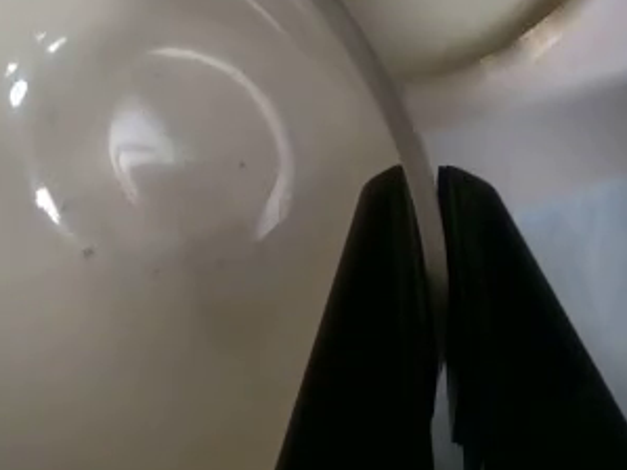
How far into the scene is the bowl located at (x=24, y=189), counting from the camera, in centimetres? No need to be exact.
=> Depth: 21 centimetres.
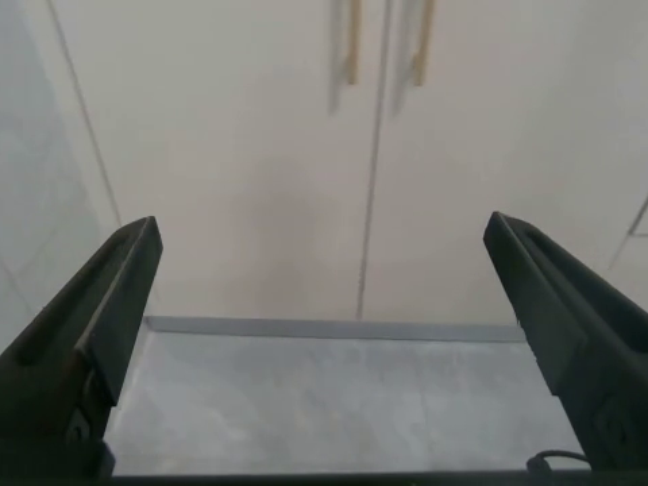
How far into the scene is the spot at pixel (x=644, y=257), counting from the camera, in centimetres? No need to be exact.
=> Depth: 75 centimetres.
